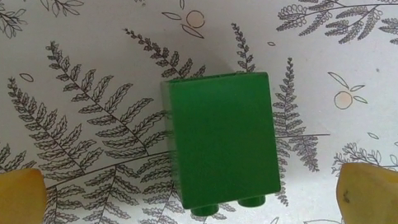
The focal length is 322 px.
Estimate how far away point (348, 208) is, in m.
0.09
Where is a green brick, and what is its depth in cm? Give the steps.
Location: (223, 142)
Edge pixels: (214, 75), (230, 201)
Span in pixels = sqrt((230 - 214)^2 + (201 - 75)^2) = 127 px
Real span ≈ 3.9 cm
Distance from the camera = focal length * real span / span in pixels = 322 * 3.9 / 127 = 9.9 cm
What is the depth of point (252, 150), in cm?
9.9
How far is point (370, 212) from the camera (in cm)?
7.8
